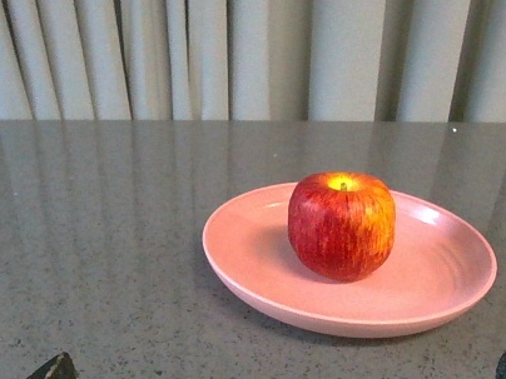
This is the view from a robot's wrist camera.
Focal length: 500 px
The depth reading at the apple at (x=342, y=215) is 12 in.
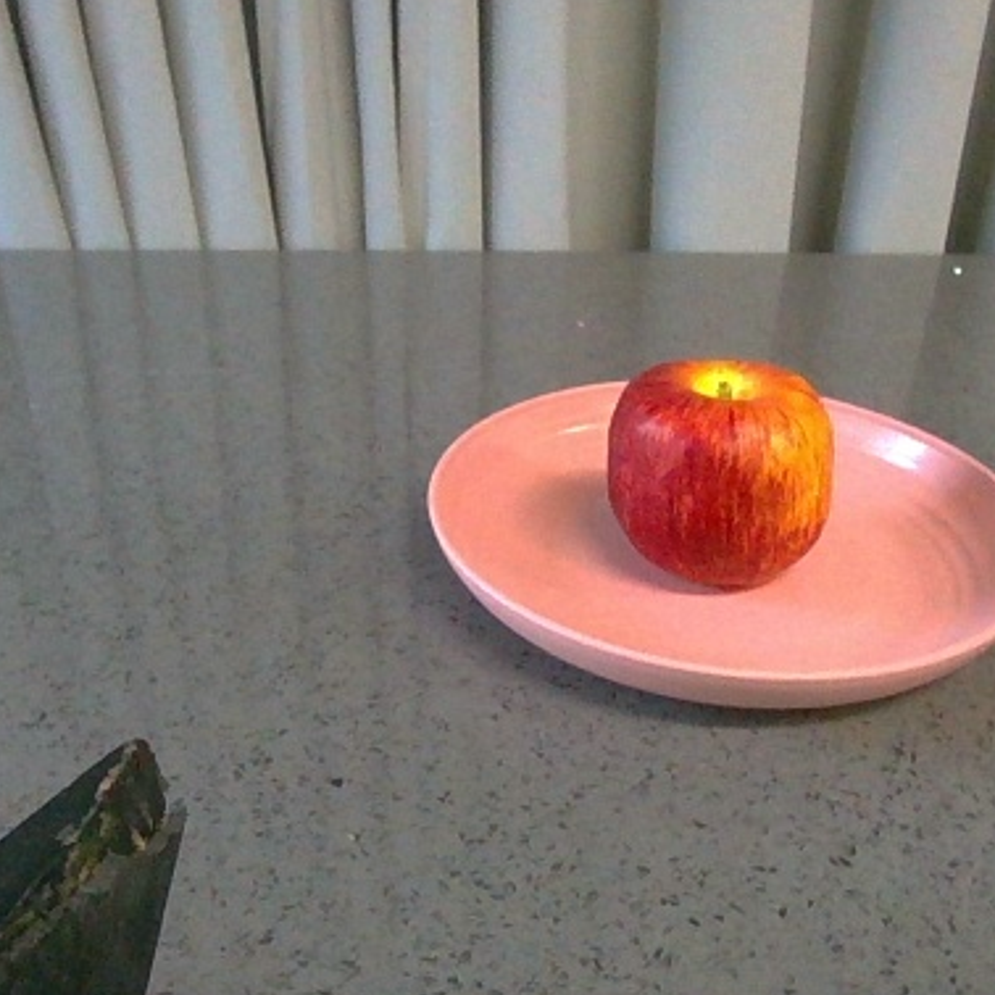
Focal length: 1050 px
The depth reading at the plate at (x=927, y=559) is 13 in.
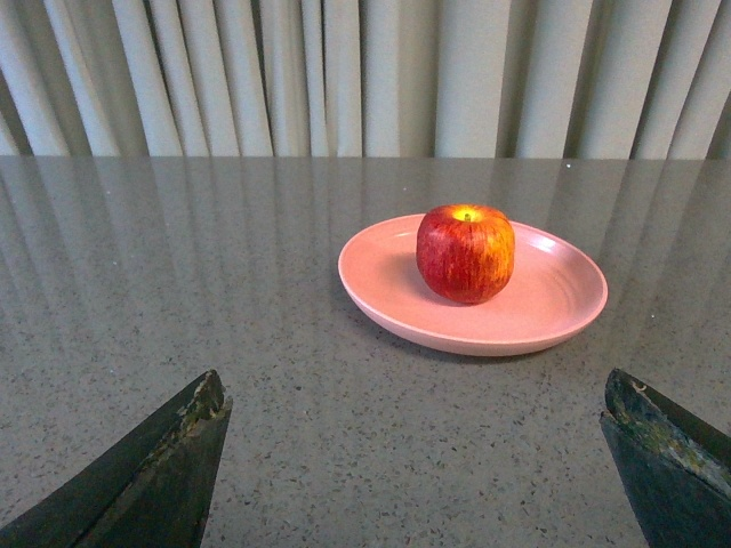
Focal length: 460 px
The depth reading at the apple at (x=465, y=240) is 12 in.
